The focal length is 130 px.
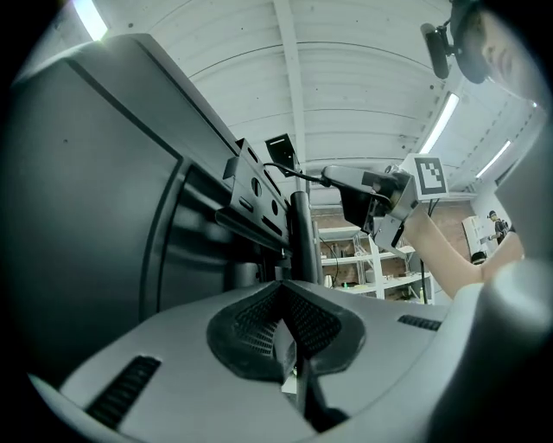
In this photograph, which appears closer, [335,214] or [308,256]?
[308,256]

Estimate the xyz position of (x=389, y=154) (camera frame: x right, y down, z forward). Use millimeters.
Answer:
(1811, -1073, 1654)

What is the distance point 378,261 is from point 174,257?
6.798 ft

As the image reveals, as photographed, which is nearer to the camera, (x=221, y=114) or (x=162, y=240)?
(x=162, y=240)

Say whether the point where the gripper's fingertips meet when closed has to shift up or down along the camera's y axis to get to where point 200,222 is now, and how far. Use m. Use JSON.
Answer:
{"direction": "up", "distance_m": 0.048}

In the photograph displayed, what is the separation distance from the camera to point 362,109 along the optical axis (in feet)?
3.673

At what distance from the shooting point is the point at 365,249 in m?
2.140

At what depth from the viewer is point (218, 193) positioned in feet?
0.738

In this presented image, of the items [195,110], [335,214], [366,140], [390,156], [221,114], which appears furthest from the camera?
[335,214]

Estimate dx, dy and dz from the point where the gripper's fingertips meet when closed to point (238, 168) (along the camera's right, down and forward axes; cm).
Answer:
(-5.7, -11.4, 3.6)

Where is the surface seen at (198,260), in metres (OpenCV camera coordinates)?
(-0.113, 0.056, 0.159)

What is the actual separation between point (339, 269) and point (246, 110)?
2.757 meters

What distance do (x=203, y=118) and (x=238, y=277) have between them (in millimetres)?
324

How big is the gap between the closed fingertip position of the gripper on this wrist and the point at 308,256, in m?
0.177

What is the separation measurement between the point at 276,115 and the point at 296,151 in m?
0.528

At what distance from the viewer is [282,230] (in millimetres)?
257

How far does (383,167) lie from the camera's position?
1937 mm

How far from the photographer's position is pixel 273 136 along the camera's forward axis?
1.557m

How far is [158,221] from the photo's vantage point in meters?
0.116

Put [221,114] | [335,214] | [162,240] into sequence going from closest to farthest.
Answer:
1. [162,240]
2. [221,114]
3. [335,214]

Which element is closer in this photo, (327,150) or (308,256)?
(308,256)

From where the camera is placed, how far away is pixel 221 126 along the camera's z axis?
285 mm

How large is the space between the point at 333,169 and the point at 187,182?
216 millimetres

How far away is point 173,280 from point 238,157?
0.169m

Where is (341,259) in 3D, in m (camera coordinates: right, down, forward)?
(0.824, 0.532, 1.604)

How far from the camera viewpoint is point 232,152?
303 mm

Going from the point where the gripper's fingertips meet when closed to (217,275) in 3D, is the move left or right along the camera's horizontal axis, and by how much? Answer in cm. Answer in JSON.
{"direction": "left", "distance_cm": 10.6}
